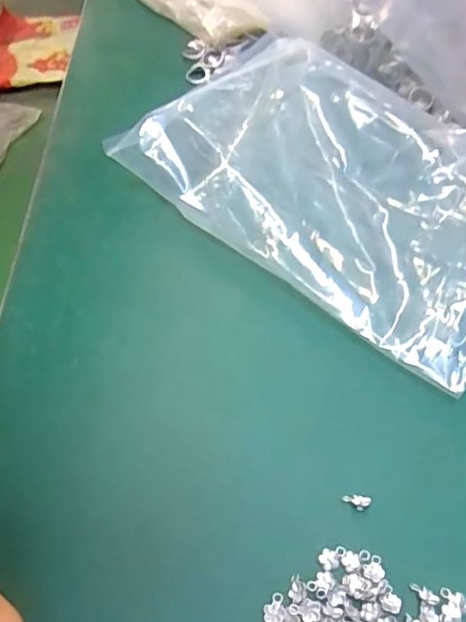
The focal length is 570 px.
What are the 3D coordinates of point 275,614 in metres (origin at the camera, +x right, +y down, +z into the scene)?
(0.020, 0.147, 0.260)

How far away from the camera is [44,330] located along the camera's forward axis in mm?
358

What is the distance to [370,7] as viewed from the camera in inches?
21.44

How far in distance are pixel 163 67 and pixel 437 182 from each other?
0.921 ft

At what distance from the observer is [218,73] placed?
544 mm

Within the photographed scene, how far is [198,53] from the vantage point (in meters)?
0.560

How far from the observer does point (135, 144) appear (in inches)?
16.11

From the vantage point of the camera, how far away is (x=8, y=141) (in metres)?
1.604

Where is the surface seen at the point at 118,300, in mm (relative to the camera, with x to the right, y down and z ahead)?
(-77, -4, 378)

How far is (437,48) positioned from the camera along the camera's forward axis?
533 millimetres

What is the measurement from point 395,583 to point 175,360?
17.9 cm

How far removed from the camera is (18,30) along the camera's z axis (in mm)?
1953

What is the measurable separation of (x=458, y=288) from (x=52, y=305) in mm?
255

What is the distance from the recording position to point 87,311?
0.371 meters

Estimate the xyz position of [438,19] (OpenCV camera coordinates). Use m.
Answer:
(0.181, -0.253, 0.543)
